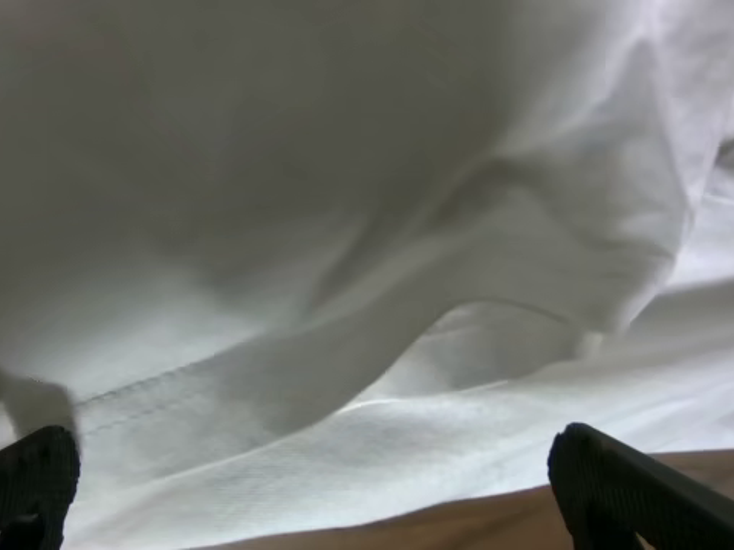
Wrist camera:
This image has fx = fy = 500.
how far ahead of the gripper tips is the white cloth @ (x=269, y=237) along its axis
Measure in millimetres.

26

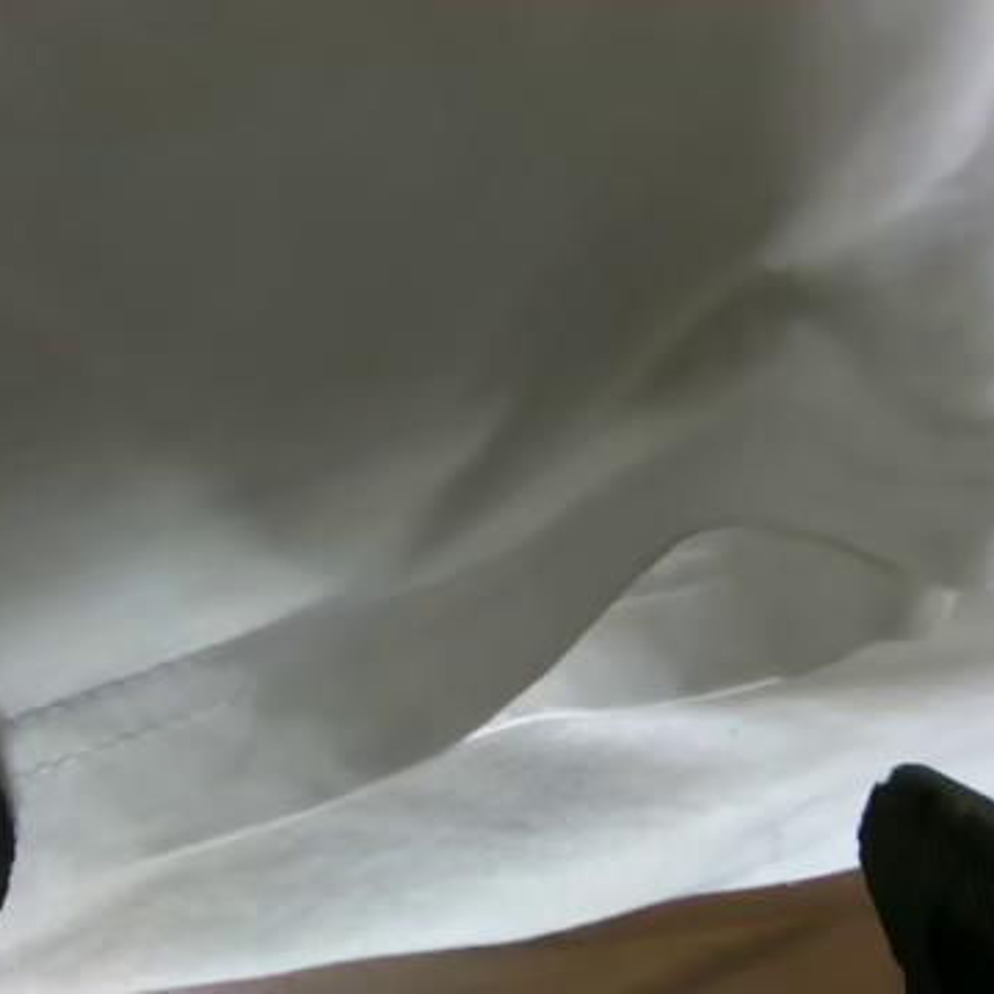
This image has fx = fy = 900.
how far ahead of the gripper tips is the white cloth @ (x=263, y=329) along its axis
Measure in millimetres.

26

